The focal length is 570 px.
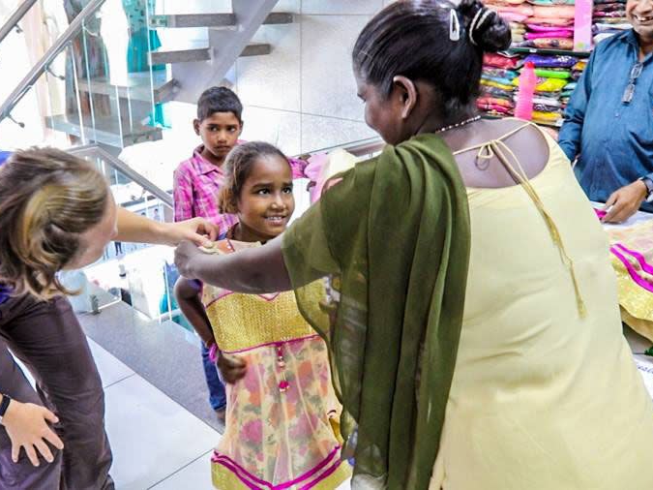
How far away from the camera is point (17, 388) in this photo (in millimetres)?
1419

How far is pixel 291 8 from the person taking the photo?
452cm

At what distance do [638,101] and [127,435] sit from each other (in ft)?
7.35

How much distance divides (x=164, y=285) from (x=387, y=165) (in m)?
2.05

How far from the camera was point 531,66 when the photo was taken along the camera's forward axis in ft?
11.1

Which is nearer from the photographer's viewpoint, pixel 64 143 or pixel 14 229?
pixel 14 229

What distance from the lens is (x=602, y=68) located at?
2.22 m

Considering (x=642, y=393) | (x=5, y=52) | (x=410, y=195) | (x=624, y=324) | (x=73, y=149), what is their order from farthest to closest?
(x=5, y=52) > (x=73, y=149) > (x=624, y=324) > (x=642, y=393) > (x=410, y=195)

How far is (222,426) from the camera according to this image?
2.12 metres

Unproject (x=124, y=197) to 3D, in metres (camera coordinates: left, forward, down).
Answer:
(0.96, 2.68, -0.23)

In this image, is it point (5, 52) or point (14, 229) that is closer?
point (14, 229)

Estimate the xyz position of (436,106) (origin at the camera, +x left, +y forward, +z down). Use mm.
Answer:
(-163, 845, -206)

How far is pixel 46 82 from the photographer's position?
3.64 meters

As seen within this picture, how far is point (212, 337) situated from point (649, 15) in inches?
73.1

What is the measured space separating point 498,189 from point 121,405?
1.93m

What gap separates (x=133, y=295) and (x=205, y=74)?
199 centimetres

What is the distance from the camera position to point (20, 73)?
4.60 metres

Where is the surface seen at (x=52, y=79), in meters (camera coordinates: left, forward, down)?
(1.77, 3.64, -1.07)

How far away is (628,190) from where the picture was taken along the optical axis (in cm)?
164

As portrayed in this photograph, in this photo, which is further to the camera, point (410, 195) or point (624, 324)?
point (624, 324)

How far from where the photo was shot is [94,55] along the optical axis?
3621mm

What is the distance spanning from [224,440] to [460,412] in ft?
2.45

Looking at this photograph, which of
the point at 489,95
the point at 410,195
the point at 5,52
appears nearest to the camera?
the point at 410,195
